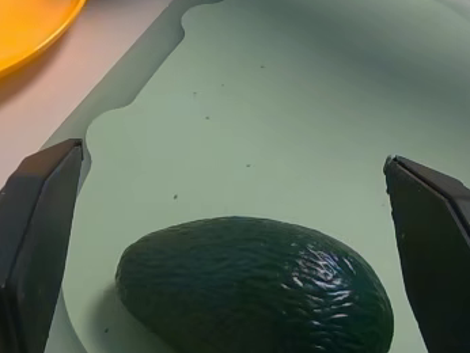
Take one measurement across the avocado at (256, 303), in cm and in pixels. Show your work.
Actual size ≈ 9.0 cm
Edges: (120, 298), (392, 308)
Size in the image = sqrt((392 - 120)^2 + (308 - 298)^2) = 272 px
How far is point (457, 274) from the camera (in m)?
0.09
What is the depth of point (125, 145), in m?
0.27
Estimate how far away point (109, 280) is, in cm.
22.4
